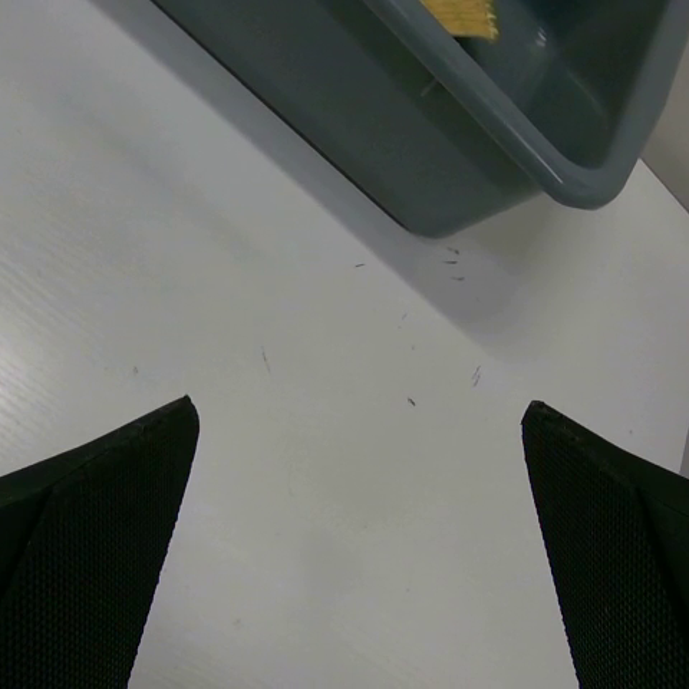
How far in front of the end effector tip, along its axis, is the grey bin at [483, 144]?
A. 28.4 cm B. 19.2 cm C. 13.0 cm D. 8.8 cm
B. 19.2 cm
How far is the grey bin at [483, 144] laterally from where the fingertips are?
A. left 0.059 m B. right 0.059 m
B. right 0.059 m
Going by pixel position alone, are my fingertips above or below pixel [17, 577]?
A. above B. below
A. above
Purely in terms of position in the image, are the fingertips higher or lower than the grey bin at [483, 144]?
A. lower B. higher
A. lower
